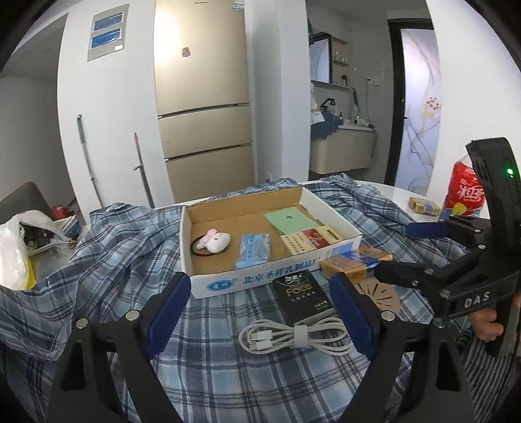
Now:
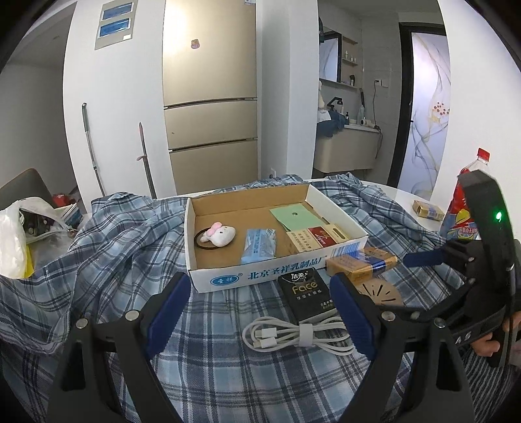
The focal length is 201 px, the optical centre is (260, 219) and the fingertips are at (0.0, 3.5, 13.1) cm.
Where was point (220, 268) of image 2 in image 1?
[216, 273]
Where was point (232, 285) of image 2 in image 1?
[227, 290]
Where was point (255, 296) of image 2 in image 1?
[250, 300]
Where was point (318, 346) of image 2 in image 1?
[314, 346]
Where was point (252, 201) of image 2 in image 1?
[246, 207]
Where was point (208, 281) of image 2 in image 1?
[205, 287]
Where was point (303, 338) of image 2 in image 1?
[298, 339]
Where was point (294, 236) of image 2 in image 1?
[288, 239]
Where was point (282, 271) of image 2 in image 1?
[276, 274]
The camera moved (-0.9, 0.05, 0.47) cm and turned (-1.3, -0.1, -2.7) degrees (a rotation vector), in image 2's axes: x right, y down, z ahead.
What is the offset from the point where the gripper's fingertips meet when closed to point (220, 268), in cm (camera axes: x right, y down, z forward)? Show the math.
Match in image 1: (216, 273)
Lens distortion: small
Without the rotation = (216, 273) rotated by (1.3, 0.1, 2.7) degrees = (214, 266)
Disparity in x = 214 - 220 = -6 px, too small to triangulate
Estimated depth: about 20.0 cm
Right of the camera: about -4.1 cm
Down from the camera: about 5.0 cm
Offset = (right, down, depth) - fingertips = (-4.1, 5.0, 20.0) - (0.0, 3.5, 13.1) = (-4.1, 1.5, 6.9) cm
Would closing now pinch that exact spot? no
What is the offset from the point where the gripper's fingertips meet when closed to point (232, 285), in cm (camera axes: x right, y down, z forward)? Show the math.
Match in image 1: (227, 290)
Lens distortion: small
Without the rotation = (227, 290) rotated by (1.3, 0.1, 2.7) degrees = (224, 283)
Disparity in x = 224 - 232 = -8 px, too small to triangulate
Estimated depth: about 22.1 cm
Right of the camera: about -3.3 cm
Down from the camera: about 7.6 cm
Offset = (right, down, depth) - fingertips = (-3.3, 7.6, 22.1) - (0.0, 3.5, 13.1) = (-3.3, 4.1, 9.0) cm
Would closing now pinch that exact spot? no
